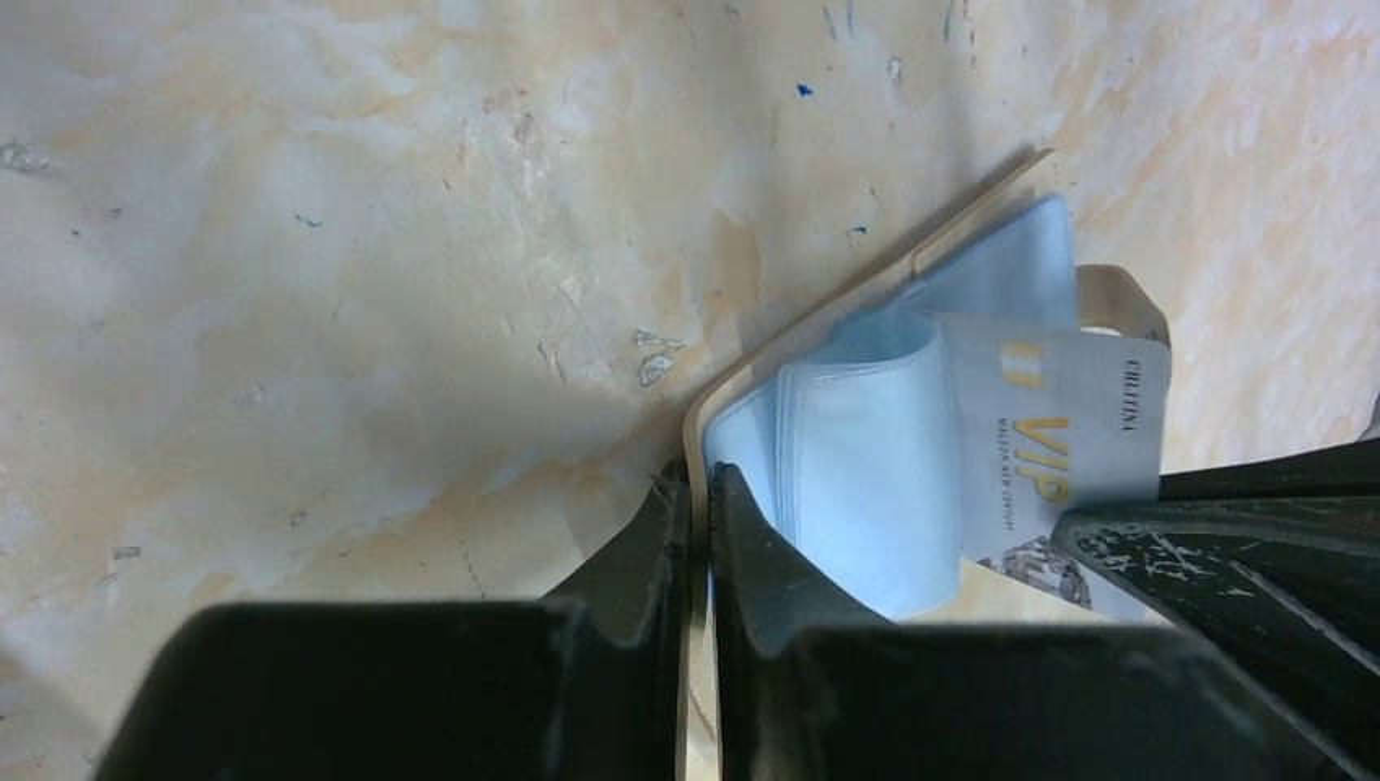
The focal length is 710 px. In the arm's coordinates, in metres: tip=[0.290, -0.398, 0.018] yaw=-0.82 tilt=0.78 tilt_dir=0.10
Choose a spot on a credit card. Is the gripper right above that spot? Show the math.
Credit card: at (1058, 440)
Going straight down, the gripper lands at: (686, 470)
Gap right in the picture: about 0.072 m
Gap up in the picture: about 0.007 m
Picture right, in the arm's axes = (cos(yaw), sin(yaw)) = (cos(-0.82), sin(-0.82)) = (0.682, -0.731)
Picture up, in the arm's axes = (-sin(yaw), cos(yaw)) = (0.731, 0.682)
Move = gap right * picture right + gap up * picture up = 0.072 * (0.682, -0.731) + 0.007 * (0.731, 0.682) = (0.054, -0.048) m
Goal = tip + move = (0.290, -0.398) + (0.054, -0.048) = (0.344, -0.446) m
Distance to move = sqrt(0.054^2 + (-0.048)^2) = 0.072 m
Lined up (within 0.02 m)? 0.072 >= 0.02, so no
